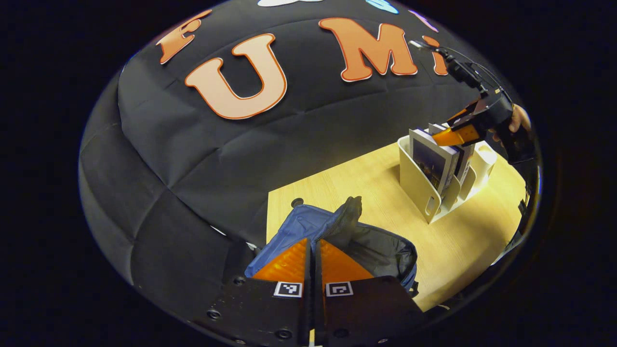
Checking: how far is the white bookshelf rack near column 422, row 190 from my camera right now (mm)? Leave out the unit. 356
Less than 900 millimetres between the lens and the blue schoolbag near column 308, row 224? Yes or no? Yes
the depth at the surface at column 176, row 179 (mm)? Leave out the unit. 447
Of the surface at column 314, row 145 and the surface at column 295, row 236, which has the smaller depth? surface at column 295, row 236
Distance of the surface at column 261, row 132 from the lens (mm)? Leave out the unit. 530
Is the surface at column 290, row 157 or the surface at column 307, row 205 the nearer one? surface at column 307, row 205
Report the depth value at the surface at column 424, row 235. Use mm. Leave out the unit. 332
